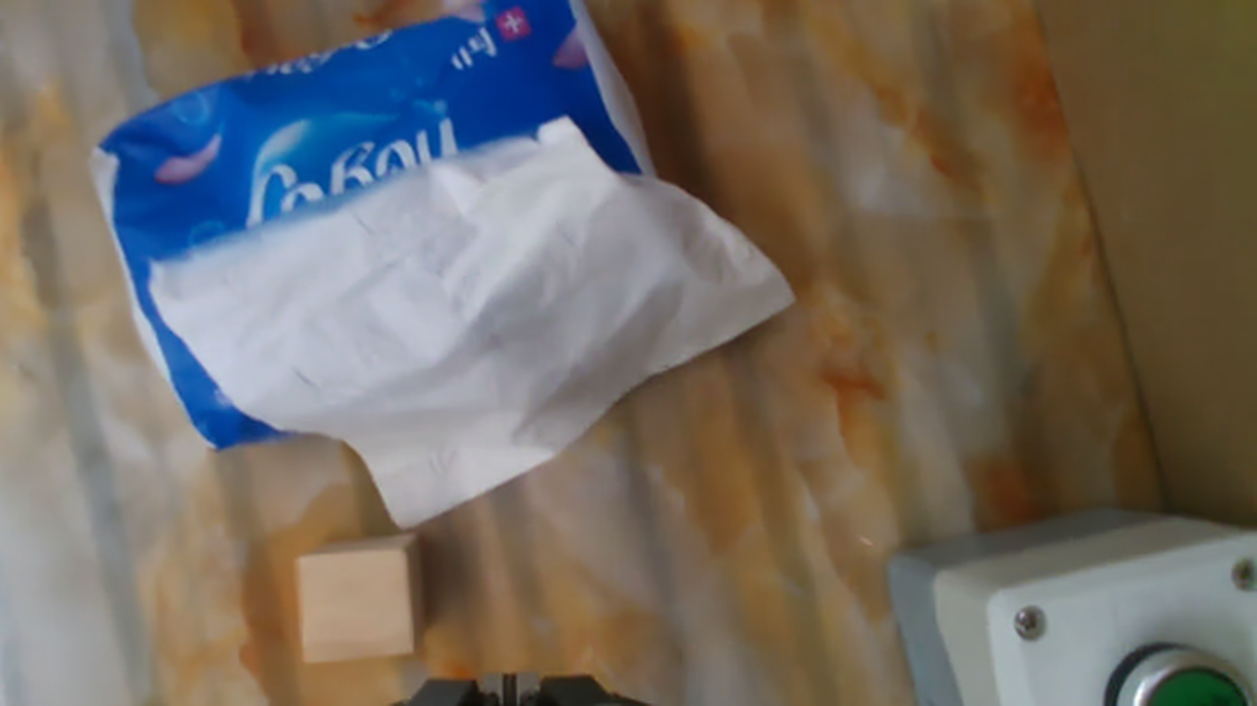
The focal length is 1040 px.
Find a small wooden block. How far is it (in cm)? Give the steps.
Location: (355, 576)
Edge pixels: (298, 604), (420, 594)
Size in pixels = √((420 − 298)² + (604 − 594)²) = 122 px
True size ≈ 3.3 cm
Distance from the camera = focal length × true size / size in pixels = 1040 × 3.3 / 122 = 28.1 cm
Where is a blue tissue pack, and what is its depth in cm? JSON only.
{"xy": [263, 148], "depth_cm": 26.9}
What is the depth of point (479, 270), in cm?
26.6
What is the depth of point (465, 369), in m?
0.278
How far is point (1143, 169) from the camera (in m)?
0.277
